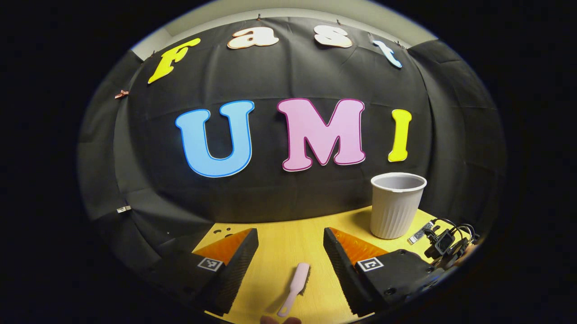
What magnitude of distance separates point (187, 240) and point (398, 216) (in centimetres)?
92.9

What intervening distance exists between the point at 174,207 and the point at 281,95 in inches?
30.23

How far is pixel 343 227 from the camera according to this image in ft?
1.73

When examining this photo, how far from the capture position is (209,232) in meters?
0.54

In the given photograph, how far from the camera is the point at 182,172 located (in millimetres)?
505

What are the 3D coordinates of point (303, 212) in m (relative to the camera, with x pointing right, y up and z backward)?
(0.067, -0.240, -0.610)

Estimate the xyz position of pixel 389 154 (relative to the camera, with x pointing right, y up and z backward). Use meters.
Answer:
(0.489, 0.059, -0.570)

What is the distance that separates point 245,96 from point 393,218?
0.72 meters

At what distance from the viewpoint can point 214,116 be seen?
46.6cm

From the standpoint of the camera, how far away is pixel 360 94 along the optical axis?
49.6 cm

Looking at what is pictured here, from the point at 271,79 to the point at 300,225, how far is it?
695 millimetres

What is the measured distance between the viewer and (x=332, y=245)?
0.341 feet

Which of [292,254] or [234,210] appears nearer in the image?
[292,254]

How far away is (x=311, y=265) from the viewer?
1.131ft

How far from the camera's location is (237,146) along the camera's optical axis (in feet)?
1.63

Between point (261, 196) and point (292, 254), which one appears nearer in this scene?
point (292, 254)

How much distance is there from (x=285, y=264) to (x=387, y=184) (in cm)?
51.1

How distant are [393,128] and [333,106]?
1.116 feet

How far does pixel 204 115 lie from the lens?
45.6cm

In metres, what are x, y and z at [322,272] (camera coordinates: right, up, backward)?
(0.101, -0.362, -0.309)

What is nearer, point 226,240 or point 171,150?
point 226,240

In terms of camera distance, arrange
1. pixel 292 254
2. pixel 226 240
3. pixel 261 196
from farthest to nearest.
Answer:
1. pixel 261 196
2. pixel 292 254
3. pixel 226 240

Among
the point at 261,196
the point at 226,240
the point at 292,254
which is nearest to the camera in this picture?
the point at 226,240
